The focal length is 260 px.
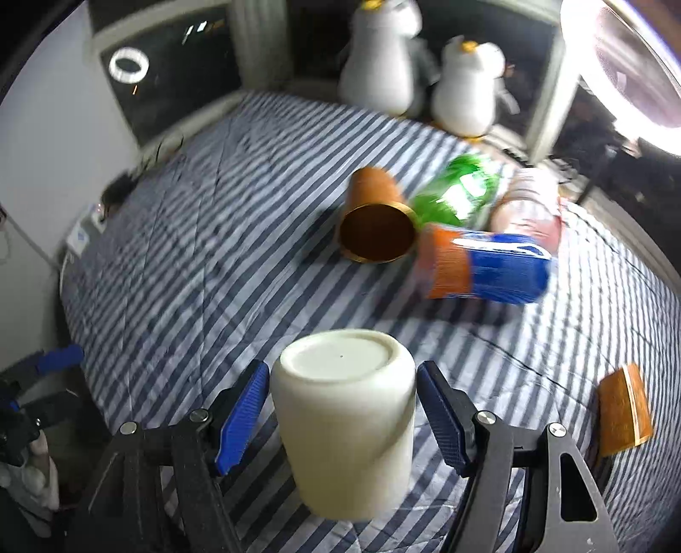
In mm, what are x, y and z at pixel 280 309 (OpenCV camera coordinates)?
(-55, 15, 235)

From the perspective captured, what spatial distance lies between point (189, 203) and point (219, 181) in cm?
5.6

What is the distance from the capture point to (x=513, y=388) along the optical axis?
18.7 centimetres

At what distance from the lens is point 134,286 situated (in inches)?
10.15

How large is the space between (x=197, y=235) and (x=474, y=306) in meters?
0.324

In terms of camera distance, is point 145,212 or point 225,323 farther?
point 145,212

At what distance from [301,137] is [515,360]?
0.440 m

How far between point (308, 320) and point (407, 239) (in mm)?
117

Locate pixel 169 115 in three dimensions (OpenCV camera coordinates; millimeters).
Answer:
(-447, -465, 452)

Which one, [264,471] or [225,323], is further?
[225,323]

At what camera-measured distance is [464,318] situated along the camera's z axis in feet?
0.730

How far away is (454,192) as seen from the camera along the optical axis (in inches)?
8.61

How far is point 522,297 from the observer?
0.636 feet

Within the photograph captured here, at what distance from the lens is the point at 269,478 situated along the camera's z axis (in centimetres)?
16.3

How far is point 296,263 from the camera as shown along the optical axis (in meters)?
0.259

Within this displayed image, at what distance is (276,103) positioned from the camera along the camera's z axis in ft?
1.524

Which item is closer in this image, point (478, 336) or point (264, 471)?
point (264, 471)

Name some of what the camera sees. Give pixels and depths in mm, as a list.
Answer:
- copper cup (375, 221): 239 mm
- white cup (344, 425): 90 mm
